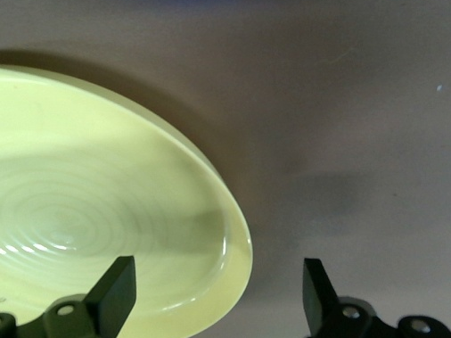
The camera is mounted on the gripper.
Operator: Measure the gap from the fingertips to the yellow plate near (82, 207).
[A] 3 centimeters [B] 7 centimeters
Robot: B
